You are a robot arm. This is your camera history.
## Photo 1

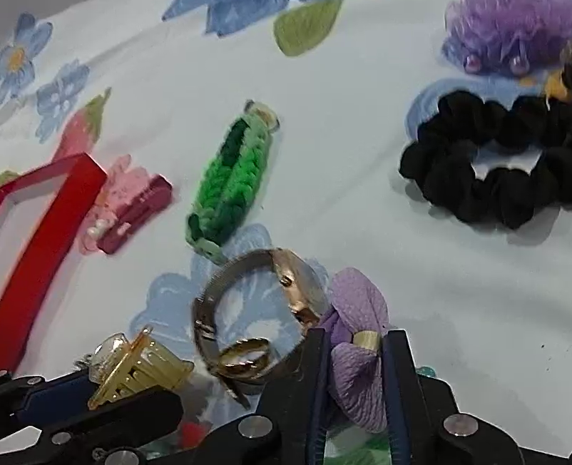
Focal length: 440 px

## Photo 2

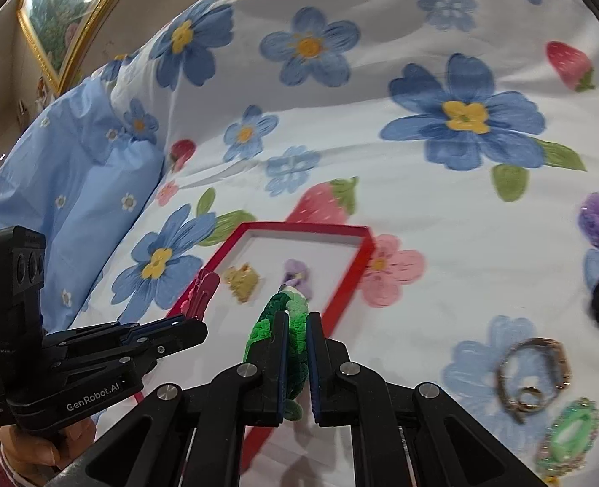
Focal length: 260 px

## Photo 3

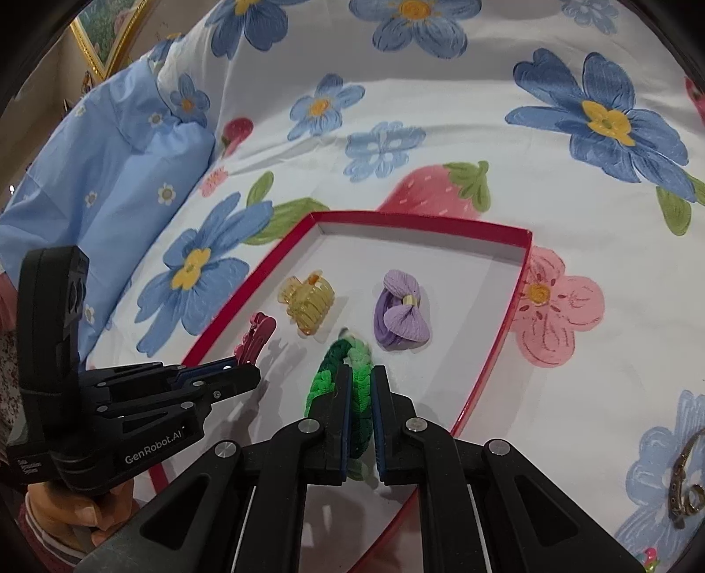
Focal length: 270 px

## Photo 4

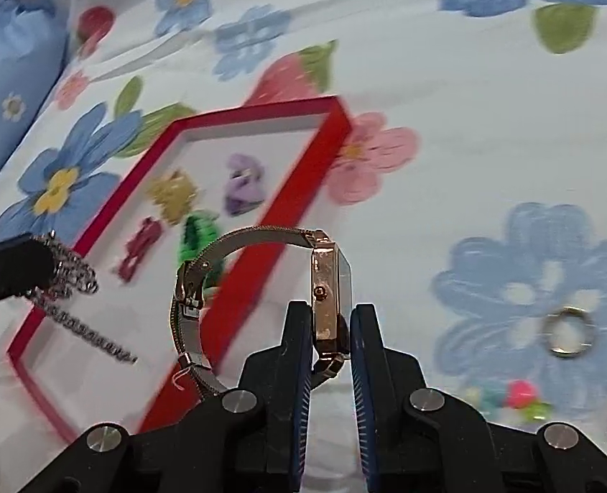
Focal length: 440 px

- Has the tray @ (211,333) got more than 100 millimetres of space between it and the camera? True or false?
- true
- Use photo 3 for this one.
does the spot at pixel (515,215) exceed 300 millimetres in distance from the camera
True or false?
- false
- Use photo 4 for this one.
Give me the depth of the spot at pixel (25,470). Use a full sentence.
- By my estimate, the spot at pixel (25,470) is 218 millimetres from the camera.
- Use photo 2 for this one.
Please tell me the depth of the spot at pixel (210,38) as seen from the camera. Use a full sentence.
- The range from the camera to the spot at pixel (210,38) is 390 millimetres.
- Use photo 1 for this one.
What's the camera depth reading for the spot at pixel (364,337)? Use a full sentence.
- The distance between the lens and the spot at pixel (364,337) is 121 millimetres.
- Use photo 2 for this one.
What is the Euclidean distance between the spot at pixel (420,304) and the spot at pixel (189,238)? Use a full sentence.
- The vector from the spot at pixel (420,304) to the spot at pixel (189,238) has a length of 394 millimetres.
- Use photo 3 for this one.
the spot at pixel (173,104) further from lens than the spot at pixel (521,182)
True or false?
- true
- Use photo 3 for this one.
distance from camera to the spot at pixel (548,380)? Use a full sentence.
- Looking through the camera, the spot at pixel (548,380) is about 113 millimetres away.
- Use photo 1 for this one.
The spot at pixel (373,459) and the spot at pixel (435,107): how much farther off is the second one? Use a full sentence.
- Subtracting the depth of the spot at pixel (373,459) from that of the spot at pixel (435,107) gives 82 millimetres.
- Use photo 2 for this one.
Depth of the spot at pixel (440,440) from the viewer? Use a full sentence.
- By my estimate, the spot at pixel (440,440) is 44 millimetres from the camera.
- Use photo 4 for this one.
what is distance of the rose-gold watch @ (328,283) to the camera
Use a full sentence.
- The rose-gold watch @ (328,283) is at a depth of 123 millimetres.
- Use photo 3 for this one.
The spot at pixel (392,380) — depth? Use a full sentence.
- The range from the camera to the spot at pixel (392,380) is 151 millimetres.
